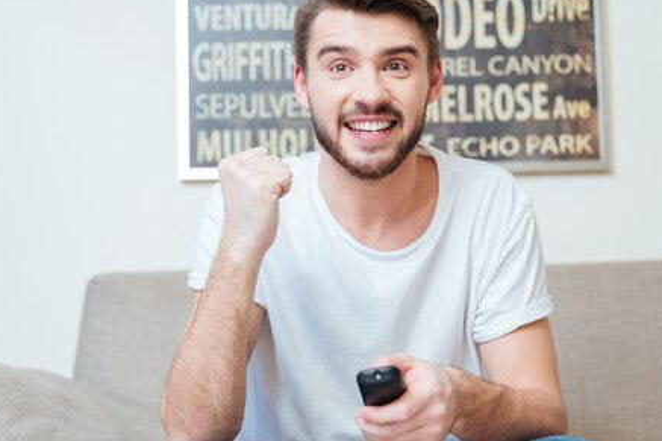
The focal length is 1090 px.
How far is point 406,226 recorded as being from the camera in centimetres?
177

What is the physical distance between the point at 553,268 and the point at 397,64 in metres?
0.71

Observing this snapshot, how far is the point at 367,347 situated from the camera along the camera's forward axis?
5.59ft

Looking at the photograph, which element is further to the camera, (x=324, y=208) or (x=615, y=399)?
(x=615, y=399)

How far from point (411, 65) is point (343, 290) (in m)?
0.38

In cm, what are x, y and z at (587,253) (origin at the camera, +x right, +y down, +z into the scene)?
(58, 8, 249)

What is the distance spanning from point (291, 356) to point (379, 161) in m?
0.34

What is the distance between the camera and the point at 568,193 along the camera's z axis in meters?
2.51

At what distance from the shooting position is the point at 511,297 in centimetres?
167

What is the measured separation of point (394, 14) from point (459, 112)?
78 centimetres

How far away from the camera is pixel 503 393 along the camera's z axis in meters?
1.49

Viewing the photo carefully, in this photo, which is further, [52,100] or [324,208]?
[52,100]

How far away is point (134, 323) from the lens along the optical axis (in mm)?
2212

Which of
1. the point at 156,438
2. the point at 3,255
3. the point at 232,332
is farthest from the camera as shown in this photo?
the point at 3,255

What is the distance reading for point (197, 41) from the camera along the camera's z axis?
250cm

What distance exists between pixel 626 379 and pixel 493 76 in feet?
2.49

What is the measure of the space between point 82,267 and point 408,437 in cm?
130

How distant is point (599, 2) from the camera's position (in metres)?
2.52

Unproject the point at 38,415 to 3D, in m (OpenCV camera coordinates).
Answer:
(-0.44, 0.29, 1.62)

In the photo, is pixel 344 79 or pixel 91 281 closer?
pixel 344 79

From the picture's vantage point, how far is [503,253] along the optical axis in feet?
5.61

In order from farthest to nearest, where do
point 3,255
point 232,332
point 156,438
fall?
point 3,255, point 156,438, point 232,332

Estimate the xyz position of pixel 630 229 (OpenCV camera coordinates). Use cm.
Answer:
(69, 2, 251)
